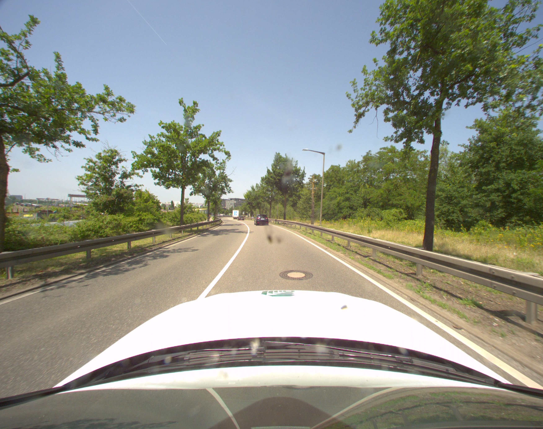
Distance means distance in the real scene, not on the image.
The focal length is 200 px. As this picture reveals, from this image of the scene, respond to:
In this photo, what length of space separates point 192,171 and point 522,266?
17098 millimetres

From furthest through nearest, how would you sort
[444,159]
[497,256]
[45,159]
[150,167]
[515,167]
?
1. [444,159]
2. [515,167]
3. [150,167]
4. [45,159]
5. [497,256]

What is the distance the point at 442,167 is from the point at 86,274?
35000mm

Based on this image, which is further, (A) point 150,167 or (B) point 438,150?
(A) point 150,167

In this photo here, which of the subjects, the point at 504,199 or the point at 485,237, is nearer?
the point at 485,237

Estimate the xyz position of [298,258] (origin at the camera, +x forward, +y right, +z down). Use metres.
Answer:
(7.02, 0.80, 1.55)

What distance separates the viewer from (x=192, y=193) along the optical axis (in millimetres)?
26282

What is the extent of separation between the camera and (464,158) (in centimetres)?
1688

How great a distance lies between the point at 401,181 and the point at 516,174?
693 inches

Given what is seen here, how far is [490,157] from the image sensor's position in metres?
15.5

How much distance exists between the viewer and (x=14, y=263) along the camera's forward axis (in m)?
4.38

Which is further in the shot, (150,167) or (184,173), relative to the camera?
(184,173)

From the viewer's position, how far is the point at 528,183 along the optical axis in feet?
43.9

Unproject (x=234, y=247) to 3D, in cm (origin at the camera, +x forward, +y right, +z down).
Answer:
(975, -195, 160)

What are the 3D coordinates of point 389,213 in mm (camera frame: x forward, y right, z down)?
(22515, 12687, 83)

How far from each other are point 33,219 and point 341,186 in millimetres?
37545

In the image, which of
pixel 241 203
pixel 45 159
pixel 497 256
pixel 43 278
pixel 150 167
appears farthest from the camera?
pixel 241 203

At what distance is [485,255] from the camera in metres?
6.75

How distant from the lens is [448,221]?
22159 mm

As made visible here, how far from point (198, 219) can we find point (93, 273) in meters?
33.7

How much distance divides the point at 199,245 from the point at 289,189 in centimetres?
1954

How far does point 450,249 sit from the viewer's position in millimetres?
8129

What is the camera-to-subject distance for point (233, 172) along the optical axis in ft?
91.6
